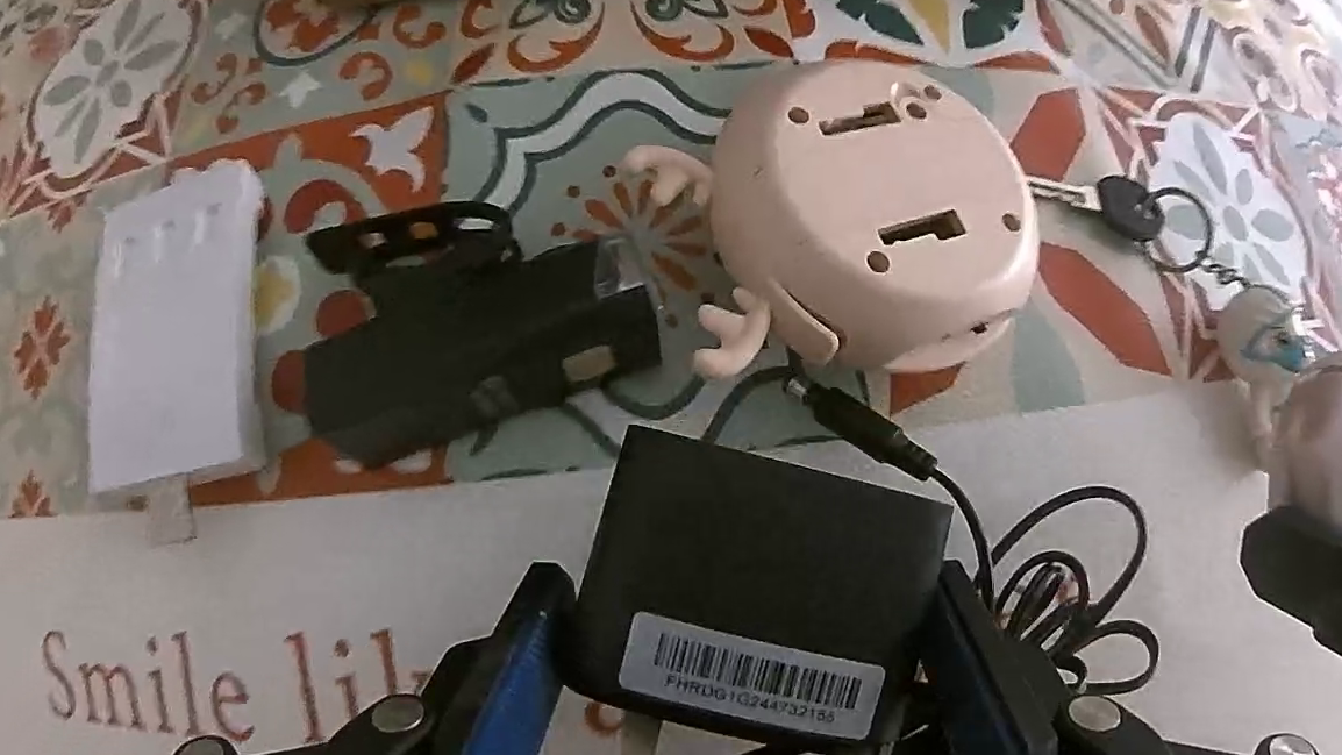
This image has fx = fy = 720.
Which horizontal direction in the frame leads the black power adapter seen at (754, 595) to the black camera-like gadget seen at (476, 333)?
left
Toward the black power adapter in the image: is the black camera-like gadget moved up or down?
down
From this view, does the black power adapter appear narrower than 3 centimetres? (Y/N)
N
